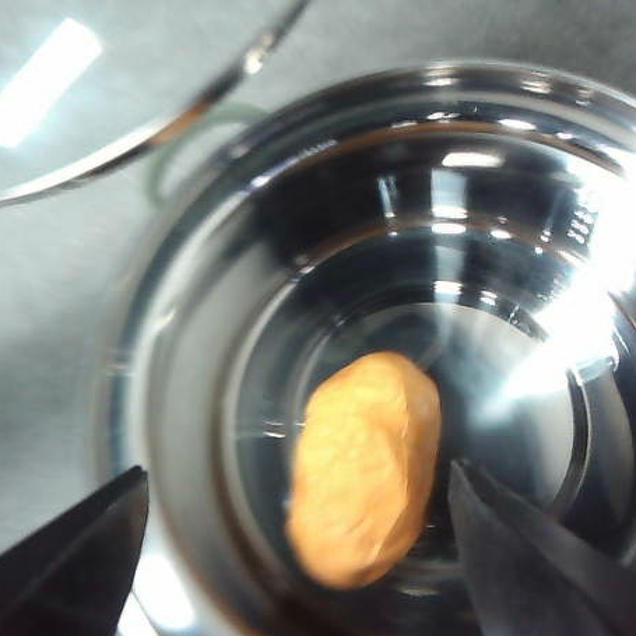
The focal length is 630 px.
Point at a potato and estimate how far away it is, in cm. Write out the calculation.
Pixel: (366, 443)
Endpoints: (347, 587), (380, 353)
Apparent span = √((380 - 347)² + (587 - 353)²) = 236 px
True span ≈ 8.9 cm
Distance = focal length · true span / apparent span = 630 · 8.9 / 236 = 23.8 cm
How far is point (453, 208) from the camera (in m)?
0.283
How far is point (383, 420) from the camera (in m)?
0.237
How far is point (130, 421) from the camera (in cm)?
23.7
